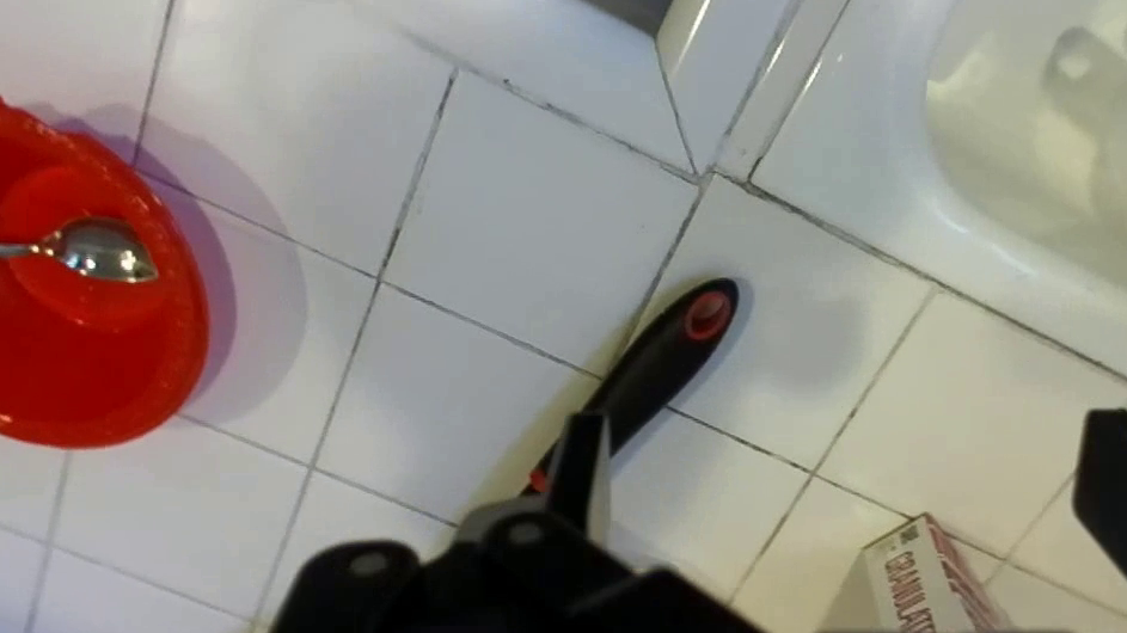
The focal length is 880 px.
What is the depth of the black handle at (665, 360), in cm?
38.8
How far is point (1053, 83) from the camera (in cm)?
53.5
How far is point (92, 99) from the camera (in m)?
0.369
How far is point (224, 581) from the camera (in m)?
0.475
